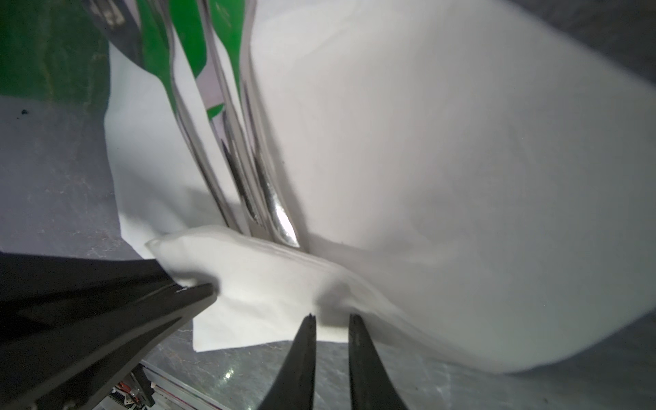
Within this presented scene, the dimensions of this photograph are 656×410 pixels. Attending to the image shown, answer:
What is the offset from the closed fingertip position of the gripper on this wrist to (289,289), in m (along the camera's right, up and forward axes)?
(-0.018, 0.012, 0.009)

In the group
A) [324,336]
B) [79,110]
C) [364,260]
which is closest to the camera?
[364,260]

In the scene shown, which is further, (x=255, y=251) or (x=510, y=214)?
(x=255, y=251)

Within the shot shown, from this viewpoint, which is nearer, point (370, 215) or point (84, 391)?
point (370, 215)

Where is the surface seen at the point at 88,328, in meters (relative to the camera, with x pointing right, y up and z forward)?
(-0.089, -0.044, 0.084)

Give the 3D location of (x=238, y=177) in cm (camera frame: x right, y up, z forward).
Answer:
(-3.9, 0.8, 9.8)

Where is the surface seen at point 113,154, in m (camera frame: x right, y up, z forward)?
(-0.131, 0.024, 0.138)

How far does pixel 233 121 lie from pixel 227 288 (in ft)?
0.259

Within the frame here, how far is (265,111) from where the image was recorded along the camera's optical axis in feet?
0.267

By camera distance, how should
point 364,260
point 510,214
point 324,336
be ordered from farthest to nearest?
1. point 324,336
2. point 364,260
3. point 510,214

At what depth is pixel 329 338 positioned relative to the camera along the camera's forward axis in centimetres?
10.7

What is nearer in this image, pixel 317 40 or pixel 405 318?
pixel 317 40

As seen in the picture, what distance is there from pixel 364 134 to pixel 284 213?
0.045m

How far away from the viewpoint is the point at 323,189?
84mm

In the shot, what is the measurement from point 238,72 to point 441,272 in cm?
9.4

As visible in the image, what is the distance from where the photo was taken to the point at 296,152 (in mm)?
83

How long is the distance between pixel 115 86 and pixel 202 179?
0.062 metres

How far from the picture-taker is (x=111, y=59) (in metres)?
0.107

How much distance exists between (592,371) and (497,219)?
5.5 centimetres

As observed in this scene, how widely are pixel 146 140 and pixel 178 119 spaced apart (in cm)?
3.0

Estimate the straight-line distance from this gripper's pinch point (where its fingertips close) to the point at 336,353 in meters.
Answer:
0.033

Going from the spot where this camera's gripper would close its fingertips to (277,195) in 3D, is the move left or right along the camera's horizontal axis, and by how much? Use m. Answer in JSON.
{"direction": "left", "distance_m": 0.021}

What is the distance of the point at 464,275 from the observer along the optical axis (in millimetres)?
74

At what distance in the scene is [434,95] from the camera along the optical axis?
6.0cm

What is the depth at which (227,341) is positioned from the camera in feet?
0.485

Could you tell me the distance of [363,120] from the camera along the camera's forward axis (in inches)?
2.73

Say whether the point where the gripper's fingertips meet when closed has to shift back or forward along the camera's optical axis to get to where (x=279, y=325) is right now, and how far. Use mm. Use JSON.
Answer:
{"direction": "forward", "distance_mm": 23}
